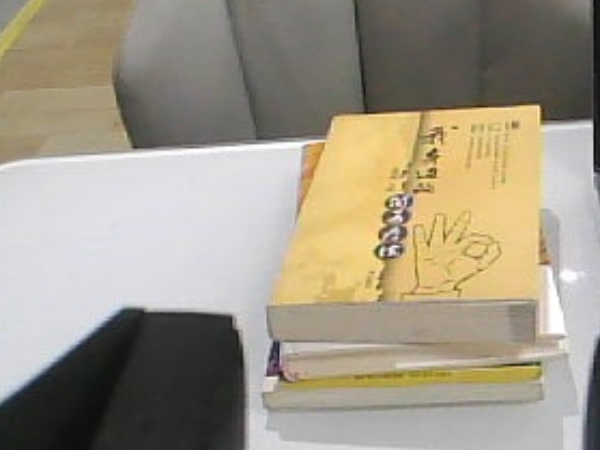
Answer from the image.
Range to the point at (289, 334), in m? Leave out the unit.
0.577
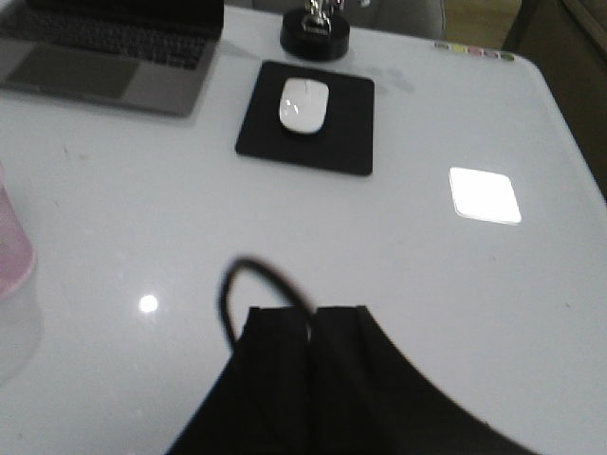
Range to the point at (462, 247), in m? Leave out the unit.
0.493
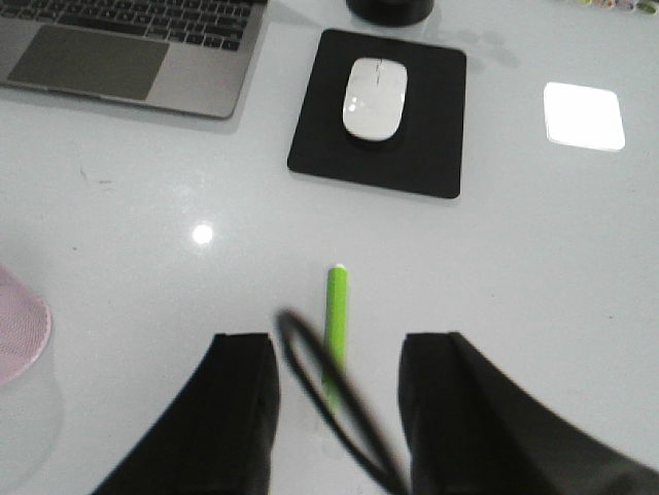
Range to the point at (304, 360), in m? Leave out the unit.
0.387
